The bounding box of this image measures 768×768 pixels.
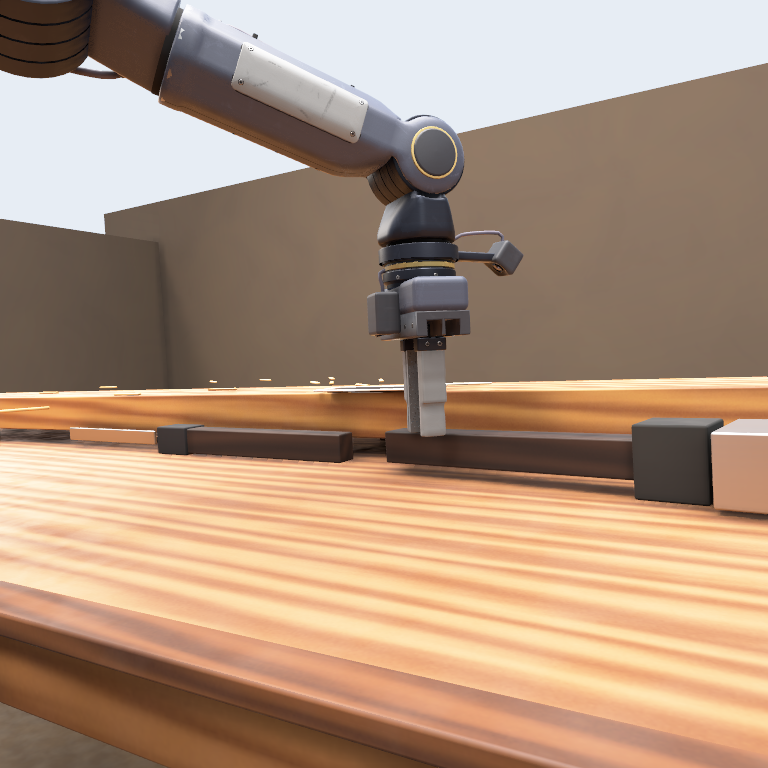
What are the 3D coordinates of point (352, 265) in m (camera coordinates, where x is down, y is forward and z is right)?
(-0.497, 2.730, -0.132)

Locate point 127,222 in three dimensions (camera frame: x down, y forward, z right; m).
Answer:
(-0.842, 3.390, -1.337)

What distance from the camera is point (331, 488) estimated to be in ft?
1.819

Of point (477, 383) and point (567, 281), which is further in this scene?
point (567, 281)

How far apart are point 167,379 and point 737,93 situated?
2704 mm

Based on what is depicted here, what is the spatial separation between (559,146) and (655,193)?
373mm

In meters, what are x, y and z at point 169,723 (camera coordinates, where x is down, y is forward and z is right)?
(0.144, 0.276, -0.091)

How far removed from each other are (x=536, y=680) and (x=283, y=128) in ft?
1.397

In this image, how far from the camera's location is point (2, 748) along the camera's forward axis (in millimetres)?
1543

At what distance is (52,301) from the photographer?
2.785 m

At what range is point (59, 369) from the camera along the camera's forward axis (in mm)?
2807

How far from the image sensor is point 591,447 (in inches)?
19.17

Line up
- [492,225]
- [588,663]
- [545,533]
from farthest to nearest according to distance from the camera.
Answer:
[492,225], [545,533], [588,663]

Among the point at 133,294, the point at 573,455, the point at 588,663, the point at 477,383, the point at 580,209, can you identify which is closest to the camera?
the point at 588,663

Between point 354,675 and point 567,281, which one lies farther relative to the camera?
point 567,281

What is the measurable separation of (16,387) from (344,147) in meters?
2.590

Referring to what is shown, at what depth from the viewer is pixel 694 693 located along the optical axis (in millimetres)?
209

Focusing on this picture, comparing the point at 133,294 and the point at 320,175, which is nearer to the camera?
the point at 320,175

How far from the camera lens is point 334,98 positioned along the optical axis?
0.500 metres

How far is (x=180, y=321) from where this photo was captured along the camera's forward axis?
3.250m

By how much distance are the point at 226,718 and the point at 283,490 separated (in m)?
0.301

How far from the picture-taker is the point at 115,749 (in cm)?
151.6

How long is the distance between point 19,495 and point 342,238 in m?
2.272
